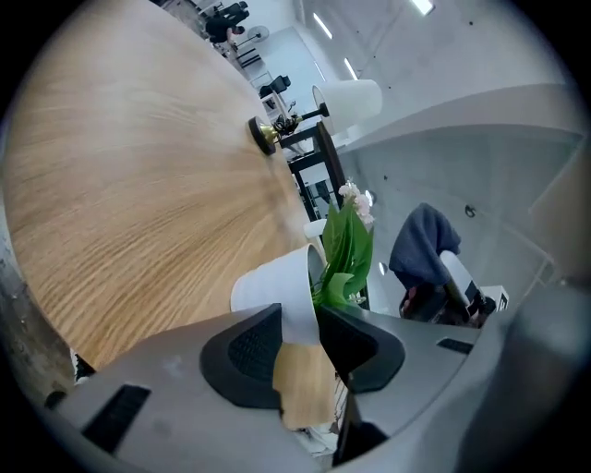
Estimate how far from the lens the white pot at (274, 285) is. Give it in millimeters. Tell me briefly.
The distance between the lens and the white pot at (274, 285) is 117 mm.
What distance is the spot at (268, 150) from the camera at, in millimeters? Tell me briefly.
The estimated depth of the spot at (268, 150) from the camera is 382 mm.
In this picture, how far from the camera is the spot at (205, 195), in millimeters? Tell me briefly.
The spot at (205, 195) lies at roughly 143 mm from the camera.
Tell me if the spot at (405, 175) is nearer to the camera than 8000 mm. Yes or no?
Yes
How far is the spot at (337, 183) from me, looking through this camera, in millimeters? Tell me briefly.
From the lens, the spot at (337, 183) is about 738 mm away.
